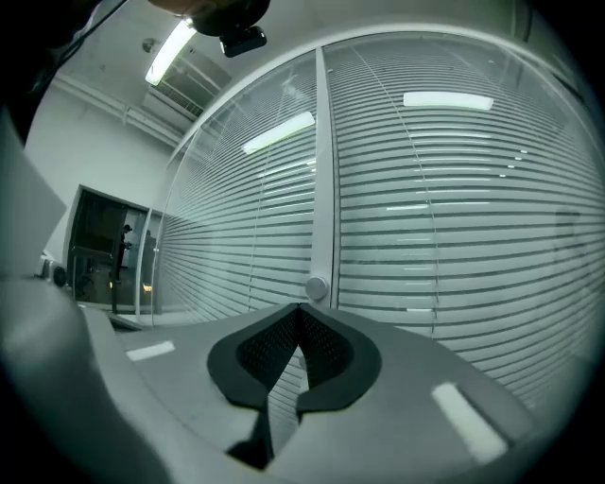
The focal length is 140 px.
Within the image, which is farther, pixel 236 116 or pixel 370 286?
pixel 236 116

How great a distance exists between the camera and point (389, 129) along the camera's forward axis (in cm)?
21.4

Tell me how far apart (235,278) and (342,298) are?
10.47 inches

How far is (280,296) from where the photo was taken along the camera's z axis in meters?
0.266

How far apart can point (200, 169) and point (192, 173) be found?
0.445ft

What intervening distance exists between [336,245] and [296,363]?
221 millimetres

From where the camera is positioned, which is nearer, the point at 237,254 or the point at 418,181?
the point at 418,181

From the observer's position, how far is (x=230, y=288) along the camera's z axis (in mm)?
340

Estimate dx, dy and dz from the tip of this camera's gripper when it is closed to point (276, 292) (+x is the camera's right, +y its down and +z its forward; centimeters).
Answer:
(-4.5, 5.5, 16.6)

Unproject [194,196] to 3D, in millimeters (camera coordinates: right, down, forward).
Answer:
(-535, -212, 592)

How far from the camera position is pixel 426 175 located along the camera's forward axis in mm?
175

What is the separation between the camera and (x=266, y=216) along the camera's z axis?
327 millimetres

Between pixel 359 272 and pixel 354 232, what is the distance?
2.53 inches

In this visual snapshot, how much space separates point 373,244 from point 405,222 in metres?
0.058

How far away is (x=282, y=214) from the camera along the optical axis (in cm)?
30.5

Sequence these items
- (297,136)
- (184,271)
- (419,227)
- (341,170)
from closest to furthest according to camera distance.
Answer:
(419,227) < (341,170) < (297,136) < (184,271)

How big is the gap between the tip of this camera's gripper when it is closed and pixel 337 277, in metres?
0.123

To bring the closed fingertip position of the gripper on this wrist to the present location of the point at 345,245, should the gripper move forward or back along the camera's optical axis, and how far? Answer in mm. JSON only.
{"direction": "forward", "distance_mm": 114}

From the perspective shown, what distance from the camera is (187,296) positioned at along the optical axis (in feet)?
1.465

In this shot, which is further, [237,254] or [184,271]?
[184,271]

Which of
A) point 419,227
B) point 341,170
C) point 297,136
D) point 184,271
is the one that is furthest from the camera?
point 184,271

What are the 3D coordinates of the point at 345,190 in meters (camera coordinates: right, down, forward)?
(0.076, -0.085, 0.238)

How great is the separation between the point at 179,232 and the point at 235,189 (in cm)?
48.9

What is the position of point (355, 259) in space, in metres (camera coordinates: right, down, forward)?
(0.082, 0.032, 0.211)

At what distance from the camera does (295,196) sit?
298 millimetres

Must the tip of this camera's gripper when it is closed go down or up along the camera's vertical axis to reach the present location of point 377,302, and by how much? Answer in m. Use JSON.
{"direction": "down", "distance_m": 0.040}

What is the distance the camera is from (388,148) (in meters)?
0.211
